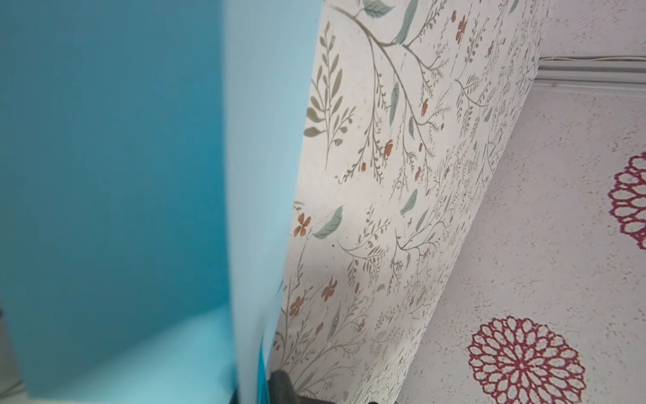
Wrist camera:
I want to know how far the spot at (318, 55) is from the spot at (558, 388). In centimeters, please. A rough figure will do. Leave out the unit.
76
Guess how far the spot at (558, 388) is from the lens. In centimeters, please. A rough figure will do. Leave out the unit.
62
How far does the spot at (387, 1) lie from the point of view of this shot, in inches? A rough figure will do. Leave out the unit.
6
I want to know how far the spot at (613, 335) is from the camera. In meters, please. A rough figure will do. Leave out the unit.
0.61
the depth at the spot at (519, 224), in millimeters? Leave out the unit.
691
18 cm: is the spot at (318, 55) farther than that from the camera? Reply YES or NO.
NO.
